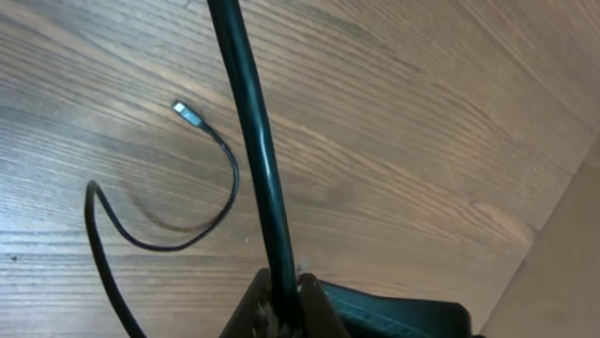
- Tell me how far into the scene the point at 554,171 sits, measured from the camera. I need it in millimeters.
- That's 735 millimeters.
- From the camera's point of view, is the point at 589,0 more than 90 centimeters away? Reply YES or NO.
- NO
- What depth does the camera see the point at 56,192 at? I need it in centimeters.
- The point at 56,192 sits about 33.4 centimeters away.
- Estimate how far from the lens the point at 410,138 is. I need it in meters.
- Approximately 0.515 meters.
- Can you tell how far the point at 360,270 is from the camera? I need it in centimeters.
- About 57.1 centimeters from the camera.
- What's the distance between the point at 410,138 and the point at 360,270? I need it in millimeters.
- roughly 198 millimeters
